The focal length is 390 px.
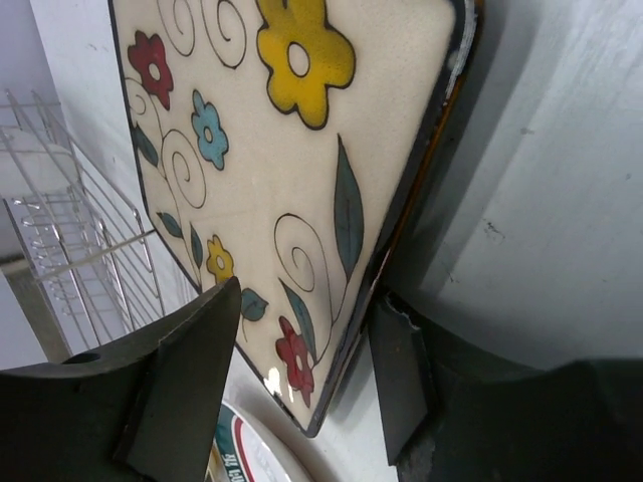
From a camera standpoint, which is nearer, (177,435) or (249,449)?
(177,435)

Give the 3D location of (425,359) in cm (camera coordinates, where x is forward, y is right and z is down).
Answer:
(8.0, 2.1, 2.3)

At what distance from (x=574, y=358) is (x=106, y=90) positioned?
382mm

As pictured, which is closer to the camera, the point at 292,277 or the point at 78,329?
the point at 292,277

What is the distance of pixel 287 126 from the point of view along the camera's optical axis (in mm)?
140

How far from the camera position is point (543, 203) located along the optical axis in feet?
0.297

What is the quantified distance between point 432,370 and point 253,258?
0.443ft

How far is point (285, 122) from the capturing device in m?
0.140

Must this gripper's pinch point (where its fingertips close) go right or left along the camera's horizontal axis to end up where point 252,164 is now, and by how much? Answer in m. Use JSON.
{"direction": "left", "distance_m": 0.023}

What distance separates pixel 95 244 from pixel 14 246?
0.460 m

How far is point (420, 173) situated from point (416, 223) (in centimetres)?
2.3

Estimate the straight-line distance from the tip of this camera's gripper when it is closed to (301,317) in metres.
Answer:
0.031

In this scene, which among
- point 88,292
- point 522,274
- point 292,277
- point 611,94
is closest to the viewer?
point 611,94

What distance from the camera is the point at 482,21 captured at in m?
0.085

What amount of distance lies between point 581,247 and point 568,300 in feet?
0.047

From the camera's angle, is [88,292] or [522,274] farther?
[88,292]

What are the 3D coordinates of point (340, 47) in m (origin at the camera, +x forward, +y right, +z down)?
(0.107, 0.005, -0.055)

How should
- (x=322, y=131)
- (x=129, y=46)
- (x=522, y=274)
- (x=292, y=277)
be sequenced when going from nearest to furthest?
1. (x=522, y=274)
2. (x=322, y=131)
3. (x=292, y=277)
4. (x=129, y=46)

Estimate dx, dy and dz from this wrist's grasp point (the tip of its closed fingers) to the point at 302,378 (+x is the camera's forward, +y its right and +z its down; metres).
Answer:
(0.045, -0.003, 0.048)

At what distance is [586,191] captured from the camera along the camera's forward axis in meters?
0.083

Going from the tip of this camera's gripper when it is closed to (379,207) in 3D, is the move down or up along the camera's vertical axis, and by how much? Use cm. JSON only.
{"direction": "up", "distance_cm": 2.8}

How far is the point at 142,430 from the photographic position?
0.222 feet

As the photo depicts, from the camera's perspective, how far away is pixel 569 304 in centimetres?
9.4

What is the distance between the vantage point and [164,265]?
38.7cm

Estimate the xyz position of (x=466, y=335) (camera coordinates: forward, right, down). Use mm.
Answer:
(122, 45, 28)

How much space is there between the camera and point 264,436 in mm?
261

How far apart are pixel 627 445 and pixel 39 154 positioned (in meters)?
0.517
